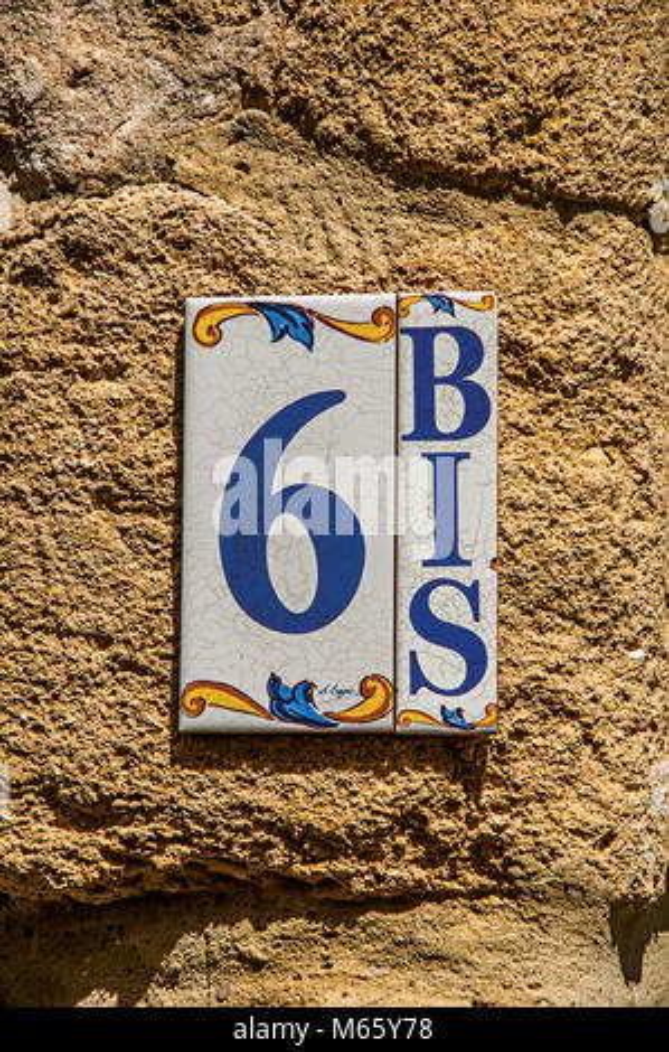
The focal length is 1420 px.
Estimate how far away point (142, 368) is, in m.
0.50
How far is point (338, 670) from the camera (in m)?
0.49
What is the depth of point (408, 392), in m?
0.49
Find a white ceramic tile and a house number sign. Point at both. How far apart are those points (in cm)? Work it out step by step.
White ceramic tile: at (446, 513), depth ~ 48.7 cm
House number sign: at (341, 515), depth ~ 48.9 cm
Gap in the image plane ~ 3.6 cm
Depth gap = 48.9 - 48.7 = 0.2 cm
Straight-line distance = sqrt(gap in the image plane**2 + depth gap**2) = sqrt(3.6**2 + 0.2**2) = 3.6 cm
